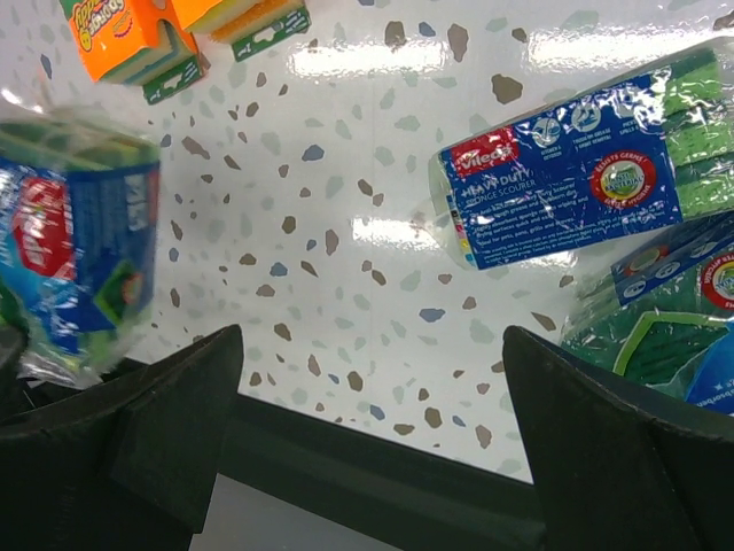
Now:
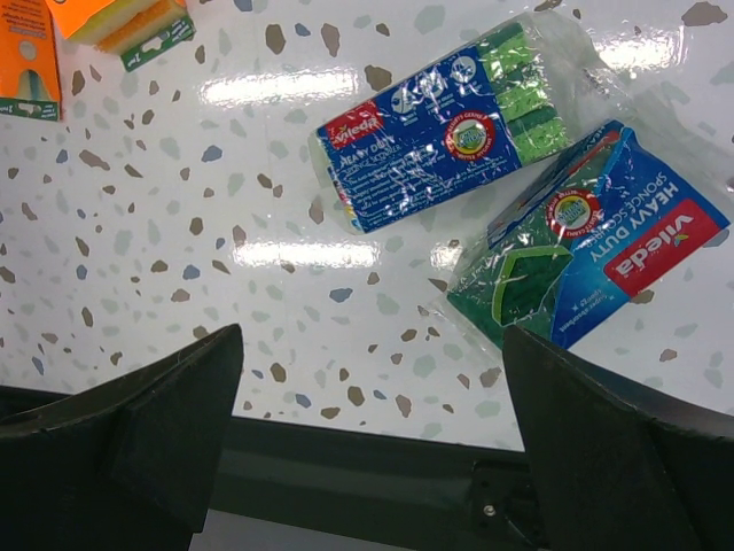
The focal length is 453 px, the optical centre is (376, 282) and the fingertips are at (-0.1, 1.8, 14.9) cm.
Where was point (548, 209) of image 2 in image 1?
[705, 272]
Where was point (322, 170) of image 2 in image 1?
[439, 194]
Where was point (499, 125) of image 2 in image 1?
[663, 171]
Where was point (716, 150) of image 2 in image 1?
out of view
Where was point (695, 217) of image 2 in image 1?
out of view
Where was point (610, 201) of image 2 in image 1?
out of view
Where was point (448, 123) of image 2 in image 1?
[598, 162]
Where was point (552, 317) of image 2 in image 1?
[686, 391]
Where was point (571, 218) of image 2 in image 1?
[733, 287]
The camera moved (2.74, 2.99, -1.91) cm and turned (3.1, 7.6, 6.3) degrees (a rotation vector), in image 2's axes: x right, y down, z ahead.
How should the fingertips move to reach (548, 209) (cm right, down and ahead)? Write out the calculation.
In image 1: (705, 272)
Lens distortion: small
Without the rotation = (705, 272) rotated by (-3.1, -7.6, -6.3) degrees = (619, 266)
Disparity in x = 619 - 548 = 71 px
Pixels from centre = 619 - 376 = 243 px
Depth = (focal length · move right - pixels from centre · move ahead) / disparity = (453 · 2.74 - 243 · (-1.91)) / 71 = (1241.22 - (-464.13)) / 71 = 1705.35 / 71 = 24.0 cm
Right of the camera = (x - centre x) · depth / focal length = (548 - 376) · 24.0 / 453 = 9.1 cm
Down from the camera = (y - centre y) · depth / focal length = (209 - 282) · 24.0 / 453 = -3.9 cm
Offset = (right, down, depth) - fingertips = (9.1, -3.9, 24.0) - (-0.1, 1.8, 14.9) = (9.2, -5.7, 9.1) cm
Between the fingers? no
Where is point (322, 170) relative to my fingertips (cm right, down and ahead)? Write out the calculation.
In image 1: (439, 194)
Lens distortion: small
Without the rotation = (439, 194) rotated by (-3.1, -7.6, -6.3) degrees = (370, 217)
Disparity in x = 370 - 322 = 48 px
Pixels from centre = 370 - 376 = -6 px
Depth = (focal length · move right - pixels from centre · move ahead) / disparity = (453 · 2.74 - (-6) · (-1.91)) / 48 = (1241.22 - 11.46) / 48 = 1229.76 / 48 = 25.6 cm
Right of the camera = (x - centre x) · depth / focal length = (322 - 376) · 25.6 / 453 = -3.1 cm
Down from the camera = (y - centre y) · depth / focal length = (170 - 282) · 25.6 / 453 = -6.3 cm
Offset = (right, down, depth) - fingertips = (-3.1, -6.3, 25.6) - (-0.1, 1.8, 14.9) = (-3.0, -8.1, 10.7) cm
Between the fingers? no
